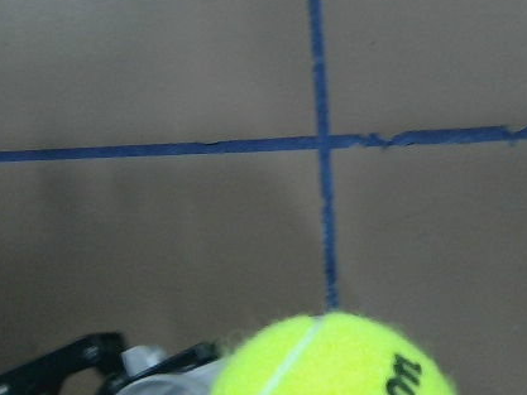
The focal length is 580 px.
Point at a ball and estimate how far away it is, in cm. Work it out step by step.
Pixel: (338, 367)
Edges: (224, 368), (437, 368)
Apparent span = 437 − 224 = 213 px
Actual span ≈ 5.0 cm
Distance = focal length × actual span / apparent span = 580 × 5.0 / 213 = 13.6 cm
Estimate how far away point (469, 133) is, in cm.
38.7
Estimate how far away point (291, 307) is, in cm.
43.4
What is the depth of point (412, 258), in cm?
39.9
